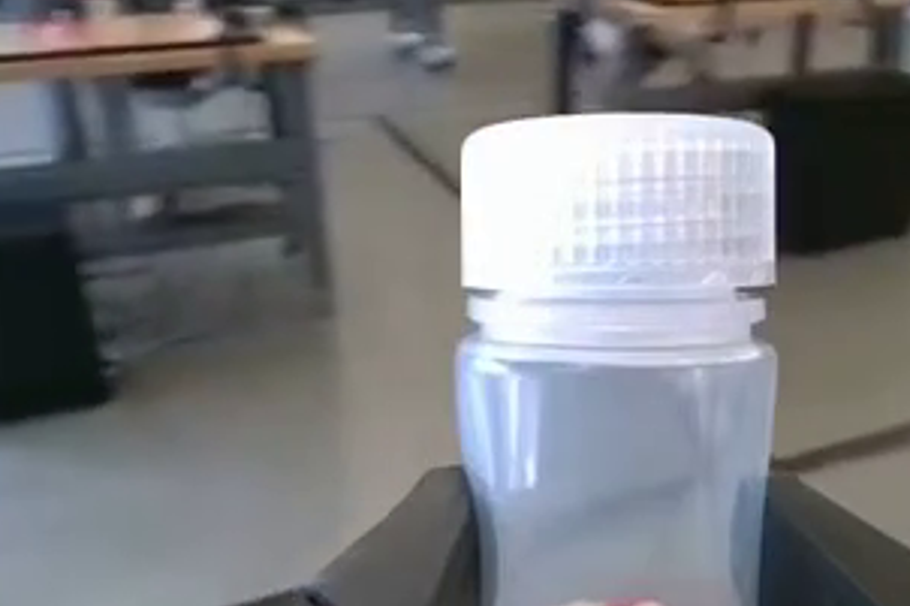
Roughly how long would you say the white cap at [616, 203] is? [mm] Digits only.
31
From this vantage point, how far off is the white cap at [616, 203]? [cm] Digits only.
9.2
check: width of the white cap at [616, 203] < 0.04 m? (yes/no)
Yes.
